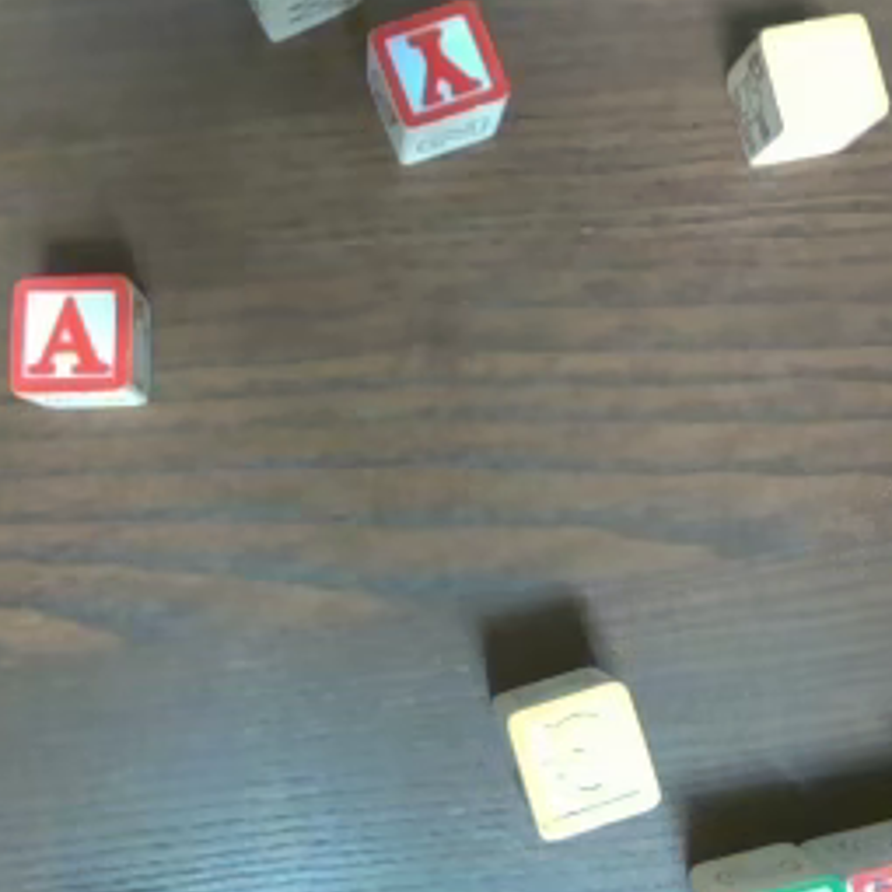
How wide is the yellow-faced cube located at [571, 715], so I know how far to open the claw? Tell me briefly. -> Around 3cm, I'd say.
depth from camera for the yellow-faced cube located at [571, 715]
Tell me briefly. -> 27cm, roughly.
